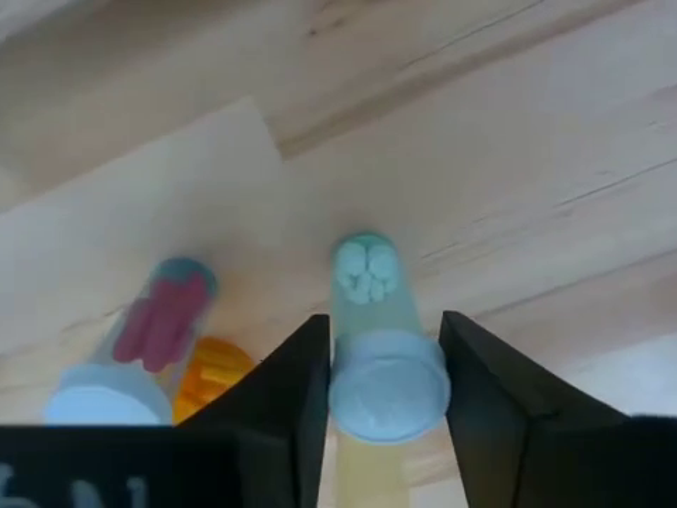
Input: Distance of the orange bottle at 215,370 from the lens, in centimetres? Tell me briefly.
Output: 15.2 cm or so.
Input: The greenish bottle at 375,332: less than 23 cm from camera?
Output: Yes
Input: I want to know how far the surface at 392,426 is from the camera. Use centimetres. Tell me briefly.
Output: 8.9 cm.
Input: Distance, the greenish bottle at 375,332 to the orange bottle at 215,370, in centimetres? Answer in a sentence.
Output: My estimate is 8.0 cm.
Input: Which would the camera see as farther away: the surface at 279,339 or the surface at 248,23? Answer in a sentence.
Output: The surface at 279,339 is further.
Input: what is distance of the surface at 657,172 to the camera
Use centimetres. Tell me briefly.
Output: 13.1 cm.
